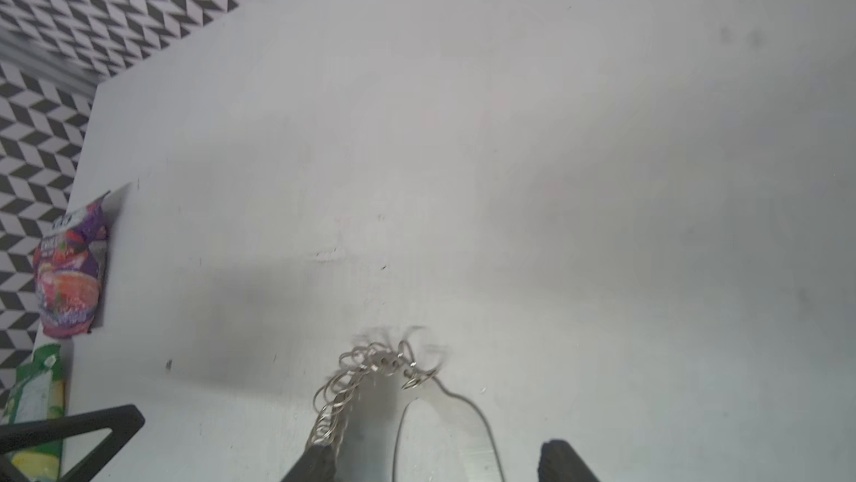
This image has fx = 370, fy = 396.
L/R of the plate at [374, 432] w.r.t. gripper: left
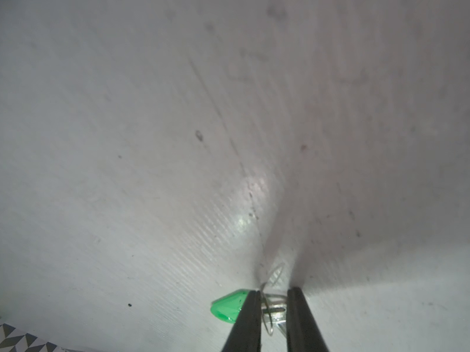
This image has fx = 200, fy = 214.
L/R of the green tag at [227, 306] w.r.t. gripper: left
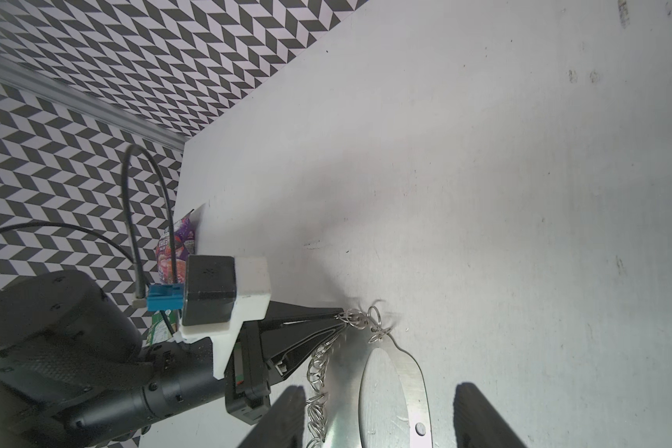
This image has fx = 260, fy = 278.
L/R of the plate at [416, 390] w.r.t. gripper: right
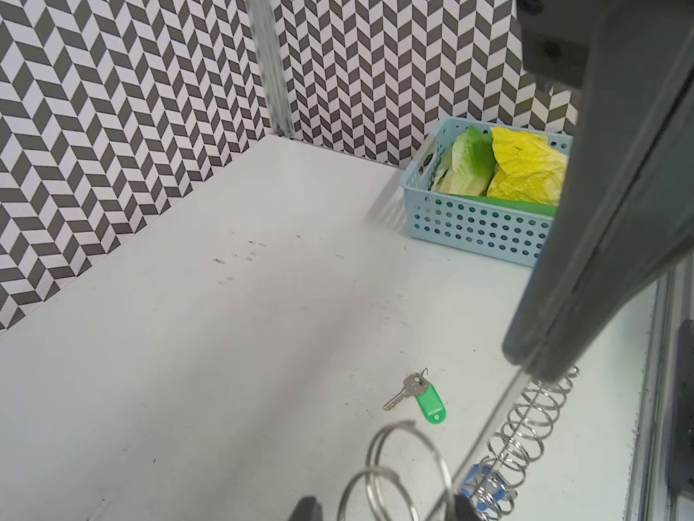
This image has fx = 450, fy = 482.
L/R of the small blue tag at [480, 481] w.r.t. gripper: right
